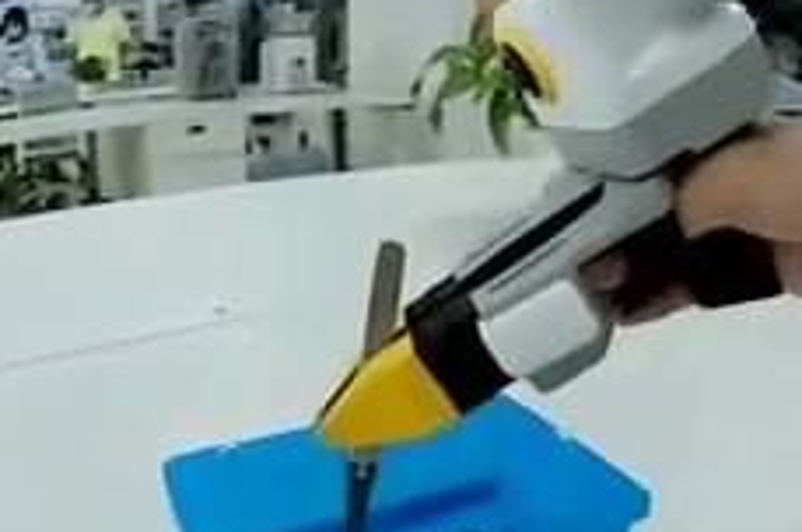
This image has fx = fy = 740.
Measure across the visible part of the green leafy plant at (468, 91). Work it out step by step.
Physical span ≈ 13.7 cm
Edges: (442, 51), (506, 147)
Span in the image = sqrt((506 - 442)^2 + (147 - 51)^2) = 115 px
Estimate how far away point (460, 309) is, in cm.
22.3
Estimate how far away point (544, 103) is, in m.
0.23
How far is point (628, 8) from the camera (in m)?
0.19
